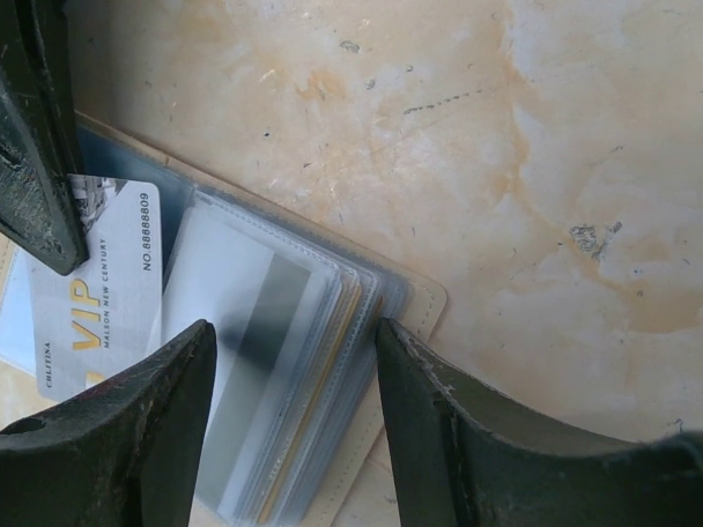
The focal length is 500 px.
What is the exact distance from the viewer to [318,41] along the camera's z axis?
0.151m

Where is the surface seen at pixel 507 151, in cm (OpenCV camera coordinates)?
(4.3, -3.1, 14.2)

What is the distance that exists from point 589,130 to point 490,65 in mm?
31

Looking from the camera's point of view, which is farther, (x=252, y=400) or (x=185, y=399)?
(x=252, y=400)

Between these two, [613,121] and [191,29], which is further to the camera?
[191,29]

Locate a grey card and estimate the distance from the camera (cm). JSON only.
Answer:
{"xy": [264, 328], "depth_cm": 14.2}

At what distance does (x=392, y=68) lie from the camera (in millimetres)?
146

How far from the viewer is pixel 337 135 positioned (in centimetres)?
15.3

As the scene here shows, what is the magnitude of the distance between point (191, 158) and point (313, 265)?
0.064 meters

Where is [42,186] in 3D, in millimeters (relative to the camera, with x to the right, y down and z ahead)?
(-92, -23, 141)

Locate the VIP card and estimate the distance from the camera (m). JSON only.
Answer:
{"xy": [108, 271], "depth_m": 0.156}

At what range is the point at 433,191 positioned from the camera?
0.148m

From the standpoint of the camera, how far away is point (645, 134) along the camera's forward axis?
0.438 feet

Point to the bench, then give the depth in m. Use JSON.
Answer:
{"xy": [570, 155], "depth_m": 0.138}

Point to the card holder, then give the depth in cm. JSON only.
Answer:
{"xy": [281, 282], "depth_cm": 14.0}

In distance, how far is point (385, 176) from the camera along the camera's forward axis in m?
0.151

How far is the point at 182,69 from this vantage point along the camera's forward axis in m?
0.163

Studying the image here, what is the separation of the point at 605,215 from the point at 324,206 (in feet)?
0.257

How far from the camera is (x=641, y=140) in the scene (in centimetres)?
13.4

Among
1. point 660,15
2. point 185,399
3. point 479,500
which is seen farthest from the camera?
point 660,15

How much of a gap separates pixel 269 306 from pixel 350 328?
0.024 meters
